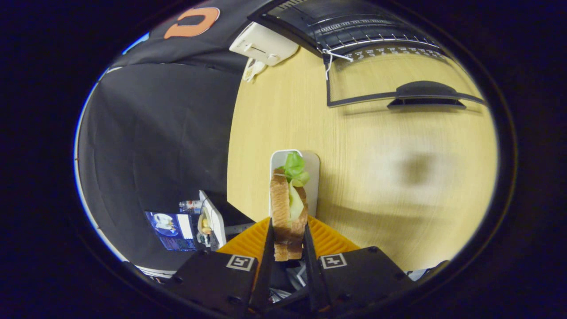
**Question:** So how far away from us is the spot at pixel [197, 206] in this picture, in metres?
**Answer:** 0.822 m.

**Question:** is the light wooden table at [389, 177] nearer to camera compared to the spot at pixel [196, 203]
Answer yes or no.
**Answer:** Yes.

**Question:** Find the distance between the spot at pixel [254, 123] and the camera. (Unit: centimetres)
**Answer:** 38.3 cm.

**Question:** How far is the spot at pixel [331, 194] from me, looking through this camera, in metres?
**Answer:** 0.205 m.

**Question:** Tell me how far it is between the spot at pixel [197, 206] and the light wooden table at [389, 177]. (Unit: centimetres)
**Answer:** 108.7 cm.

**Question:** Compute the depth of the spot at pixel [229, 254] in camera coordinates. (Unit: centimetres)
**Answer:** 6.5 cm.

